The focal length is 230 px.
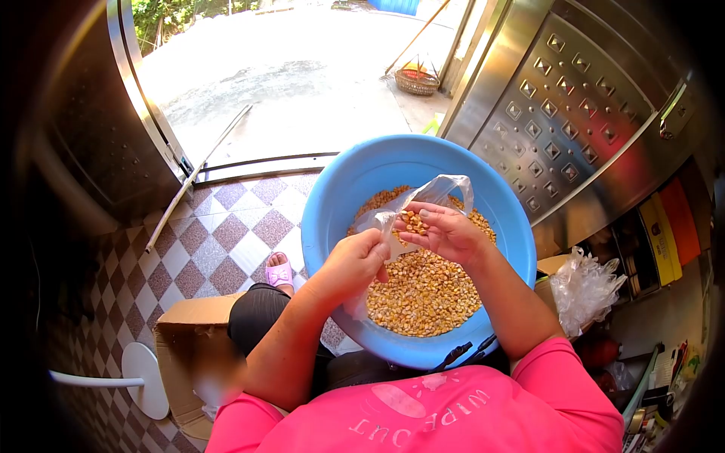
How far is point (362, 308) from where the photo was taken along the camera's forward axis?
285 mm

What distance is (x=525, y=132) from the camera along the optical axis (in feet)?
1.907

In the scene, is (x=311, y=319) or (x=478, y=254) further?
(x=478, y=254)

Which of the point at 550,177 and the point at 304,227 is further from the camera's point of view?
the point at 550,177

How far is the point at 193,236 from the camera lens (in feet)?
2.555

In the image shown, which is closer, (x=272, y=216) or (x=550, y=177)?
(x=550, y=177)

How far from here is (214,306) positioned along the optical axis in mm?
469

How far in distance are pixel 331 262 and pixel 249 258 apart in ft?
2.257

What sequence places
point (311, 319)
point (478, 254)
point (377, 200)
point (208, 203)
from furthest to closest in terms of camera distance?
1. point (208, 203)
2. point (377, 200)
3. point (478, 254)
4. point (311, 319)

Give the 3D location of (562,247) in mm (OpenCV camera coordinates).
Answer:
(696, 56, 653)

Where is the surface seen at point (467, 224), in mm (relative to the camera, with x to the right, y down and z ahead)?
(136, -12, 326)

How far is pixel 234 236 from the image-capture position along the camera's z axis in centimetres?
82.3

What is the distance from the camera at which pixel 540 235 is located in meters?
0.799

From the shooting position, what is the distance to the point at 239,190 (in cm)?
91.2

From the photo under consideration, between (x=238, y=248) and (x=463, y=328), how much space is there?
32.66 inches

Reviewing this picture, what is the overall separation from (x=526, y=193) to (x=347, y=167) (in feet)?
2.142

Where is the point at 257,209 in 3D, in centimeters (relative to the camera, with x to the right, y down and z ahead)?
(-49.9, -9.8, 89.3)

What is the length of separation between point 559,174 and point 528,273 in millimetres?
412

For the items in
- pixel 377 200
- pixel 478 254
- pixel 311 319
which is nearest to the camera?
pixel 311 319

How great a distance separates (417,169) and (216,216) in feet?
2.821

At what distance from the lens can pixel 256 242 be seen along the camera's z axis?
0.831 m

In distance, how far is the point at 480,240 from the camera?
322mm

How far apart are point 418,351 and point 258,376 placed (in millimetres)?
221
